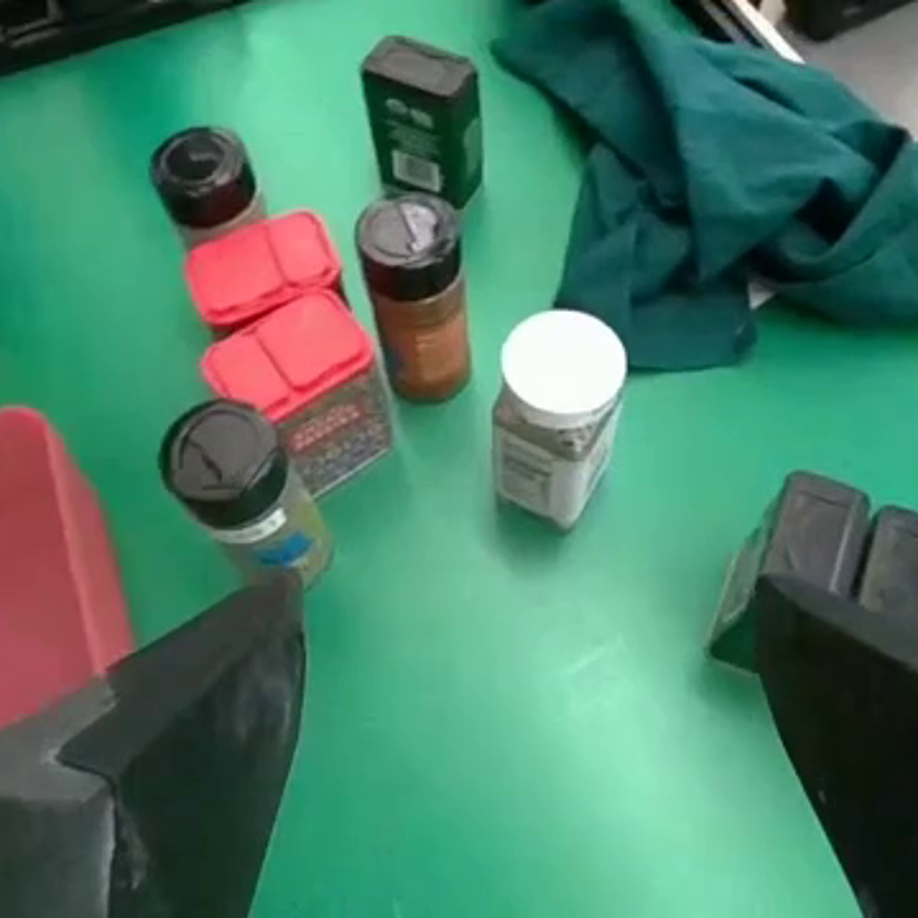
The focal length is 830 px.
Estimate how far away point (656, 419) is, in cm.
41.8
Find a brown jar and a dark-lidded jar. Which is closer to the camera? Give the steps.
Brown jar: pixel (409, 240), depth ≈ 34.1 cm
Dark-lidded jar: pixel (233, 483), depth ≈ 29.4 cm
Comparison: 29.4 < 34.1
Answer: dark-lidded jar
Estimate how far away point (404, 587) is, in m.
0.39
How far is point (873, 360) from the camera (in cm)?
42.5
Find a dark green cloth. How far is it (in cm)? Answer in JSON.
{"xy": [756, 177], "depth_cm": 40.0}
